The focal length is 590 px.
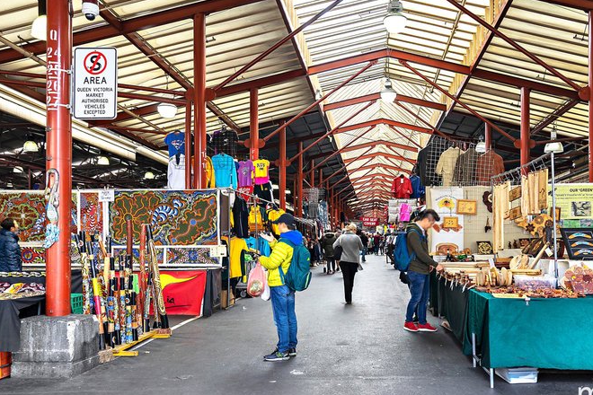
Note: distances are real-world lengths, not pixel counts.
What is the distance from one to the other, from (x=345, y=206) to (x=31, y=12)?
184 ft

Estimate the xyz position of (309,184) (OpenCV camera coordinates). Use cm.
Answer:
(70, -69, 3168)

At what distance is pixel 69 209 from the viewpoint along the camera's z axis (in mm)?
6482

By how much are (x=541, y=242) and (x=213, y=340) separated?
4.65 metres

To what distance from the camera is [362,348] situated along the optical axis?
7280 millimetres

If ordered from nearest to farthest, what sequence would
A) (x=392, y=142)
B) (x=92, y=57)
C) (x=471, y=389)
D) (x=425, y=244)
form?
(x=471, y=389) < (x=92, y=57) < (x=425, y=244) < (x=392, y=142)

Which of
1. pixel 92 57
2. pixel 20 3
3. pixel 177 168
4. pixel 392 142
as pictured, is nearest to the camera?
pixel 92 57

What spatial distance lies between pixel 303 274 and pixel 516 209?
331 centimetres

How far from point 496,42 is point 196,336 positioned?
35.1ft

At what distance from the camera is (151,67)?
589 inches

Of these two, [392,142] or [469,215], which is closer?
[469,215]

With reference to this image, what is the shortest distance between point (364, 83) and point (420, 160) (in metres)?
7.21

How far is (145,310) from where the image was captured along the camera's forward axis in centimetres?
814

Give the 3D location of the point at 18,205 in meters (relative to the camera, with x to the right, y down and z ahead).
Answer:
(-5.23, 0.15, 11.31)

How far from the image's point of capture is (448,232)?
37.7ft

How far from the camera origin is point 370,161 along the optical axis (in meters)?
37.6

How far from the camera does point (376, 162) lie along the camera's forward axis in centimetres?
3871

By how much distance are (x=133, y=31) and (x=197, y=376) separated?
8184 millimetres

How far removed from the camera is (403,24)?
11870mm

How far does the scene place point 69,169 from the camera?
6.42 m

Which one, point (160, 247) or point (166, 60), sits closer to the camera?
point (160, 247)

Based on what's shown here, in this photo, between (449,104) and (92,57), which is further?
(449,104)

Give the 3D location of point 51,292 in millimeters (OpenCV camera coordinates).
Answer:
(-2573, 998, 6295)
